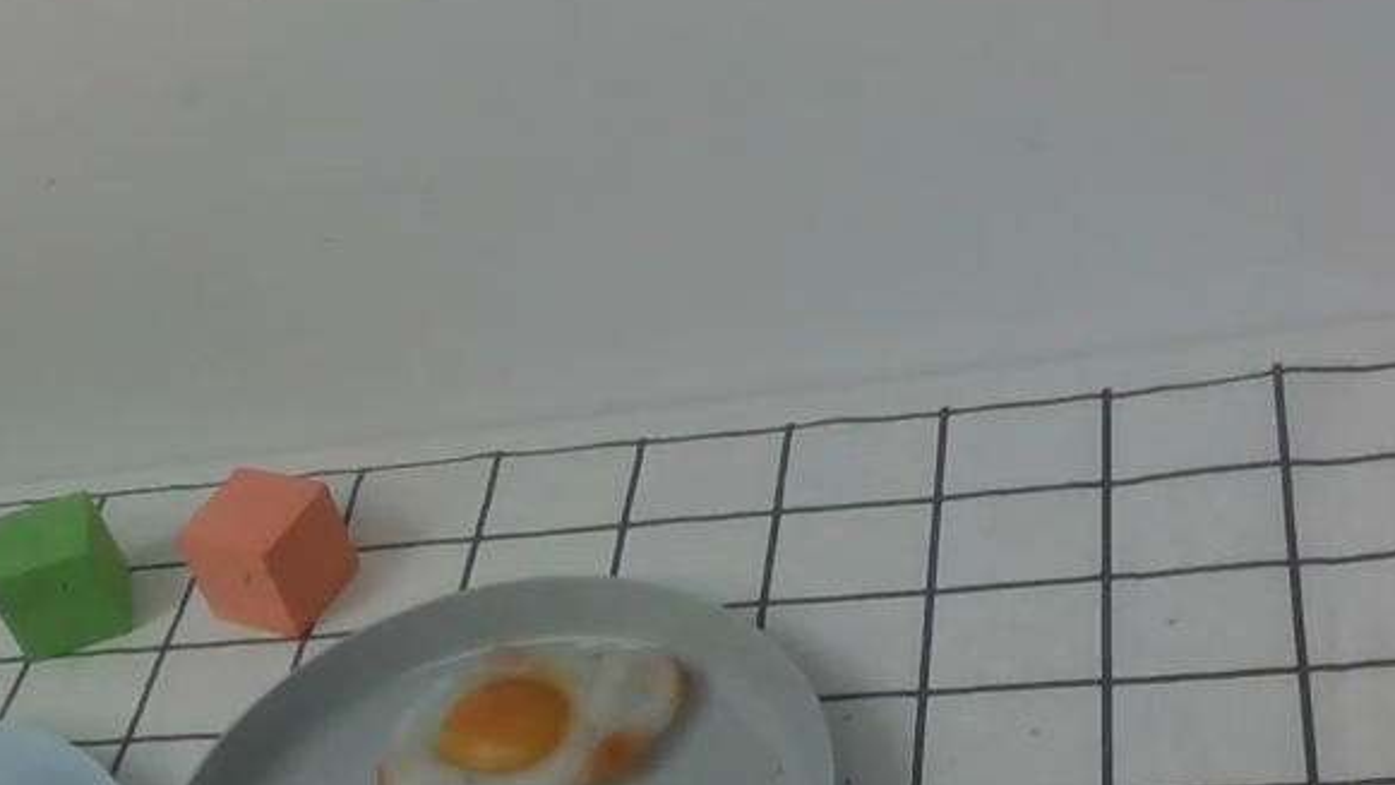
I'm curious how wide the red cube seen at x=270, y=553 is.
about 0.048 m

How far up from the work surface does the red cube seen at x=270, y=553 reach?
about 0.035 m

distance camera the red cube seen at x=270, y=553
about 0.649 m

